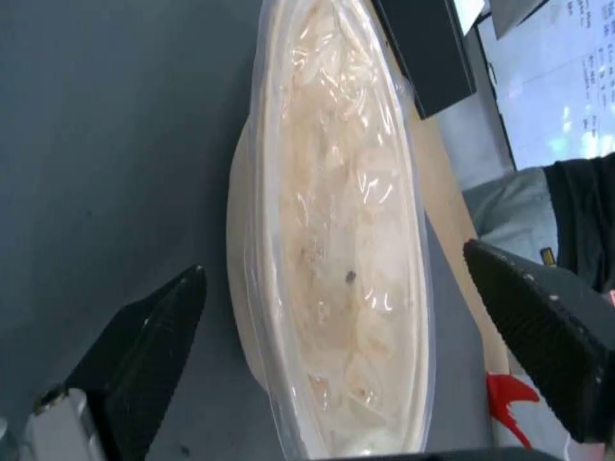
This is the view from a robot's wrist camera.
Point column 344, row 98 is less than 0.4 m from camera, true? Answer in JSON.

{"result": true}

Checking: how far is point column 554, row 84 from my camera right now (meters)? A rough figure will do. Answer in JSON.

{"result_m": 2.39}

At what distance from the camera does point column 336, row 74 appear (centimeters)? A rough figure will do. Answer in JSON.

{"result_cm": 18}

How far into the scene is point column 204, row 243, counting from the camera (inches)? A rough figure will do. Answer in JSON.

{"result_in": 6}

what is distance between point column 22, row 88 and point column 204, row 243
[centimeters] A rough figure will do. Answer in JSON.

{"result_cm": 7}

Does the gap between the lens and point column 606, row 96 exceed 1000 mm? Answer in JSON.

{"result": true}

